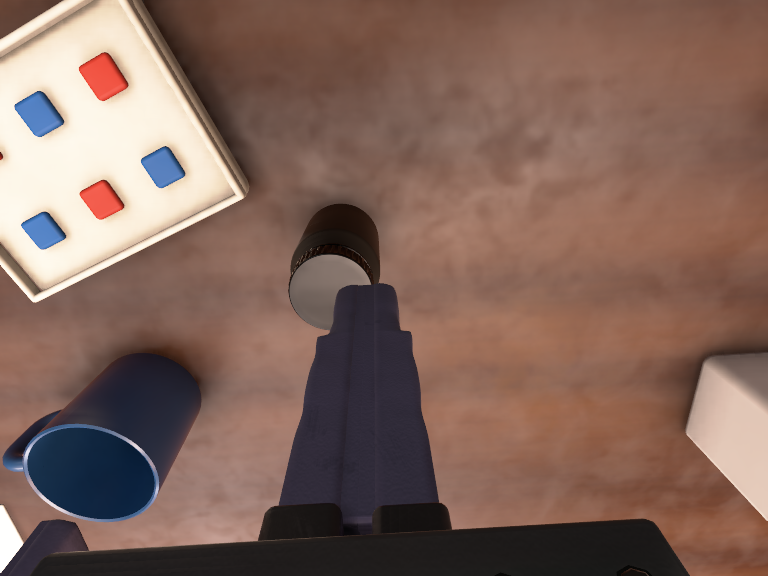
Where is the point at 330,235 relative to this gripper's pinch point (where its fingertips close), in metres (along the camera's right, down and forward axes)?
(-0.025, -0.037, 0.095)

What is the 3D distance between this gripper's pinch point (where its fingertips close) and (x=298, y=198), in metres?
0.187

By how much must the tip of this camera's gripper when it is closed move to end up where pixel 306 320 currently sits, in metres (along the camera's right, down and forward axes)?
(-0.038, 0.012, 0.086)

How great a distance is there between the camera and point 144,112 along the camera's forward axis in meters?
0.285

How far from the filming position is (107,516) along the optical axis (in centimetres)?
32.6

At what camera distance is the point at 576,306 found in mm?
373

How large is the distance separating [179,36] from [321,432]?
0.983 ft

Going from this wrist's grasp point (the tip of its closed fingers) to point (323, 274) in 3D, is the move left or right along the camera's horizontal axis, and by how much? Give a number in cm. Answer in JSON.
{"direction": "left", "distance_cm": 2.7}

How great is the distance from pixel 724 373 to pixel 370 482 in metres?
0.407

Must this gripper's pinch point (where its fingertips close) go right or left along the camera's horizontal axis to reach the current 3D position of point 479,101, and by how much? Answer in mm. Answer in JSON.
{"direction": "right", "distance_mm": 72}

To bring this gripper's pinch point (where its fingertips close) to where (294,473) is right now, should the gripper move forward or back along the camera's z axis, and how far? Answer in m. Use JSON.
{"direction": "back", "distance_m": 0.086}

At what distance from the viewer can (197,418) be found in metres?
0.408

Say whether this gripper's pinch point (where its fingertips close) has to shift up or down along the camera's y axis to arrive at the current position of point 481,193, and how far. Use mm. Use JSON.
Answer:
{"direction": "up", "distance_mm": 77}

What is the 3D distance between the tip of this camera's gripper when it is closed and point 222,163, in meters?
0.179

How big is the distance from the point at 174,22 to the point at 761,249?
46.3cm

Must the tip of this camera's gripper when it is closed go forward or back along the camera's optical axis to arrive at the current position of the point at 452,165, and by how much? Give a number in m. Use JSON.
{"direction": "forward", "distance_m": 0.156}

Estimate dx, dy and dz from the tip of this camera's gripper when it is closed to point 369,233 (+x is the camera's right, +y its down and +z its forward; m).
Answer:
(-0.003, -0.042, 0.124)

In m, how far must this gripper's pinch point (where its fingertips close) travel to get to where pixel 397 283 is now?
0.193

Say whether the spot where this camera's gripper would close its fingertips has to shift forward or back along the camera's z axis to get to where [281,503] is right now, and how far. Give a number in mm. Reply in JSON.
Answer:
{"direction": "back", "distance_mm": 92}

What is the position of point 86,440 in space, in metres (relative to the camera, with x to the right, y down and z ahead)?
(-0.241, 0.124, 0.361)
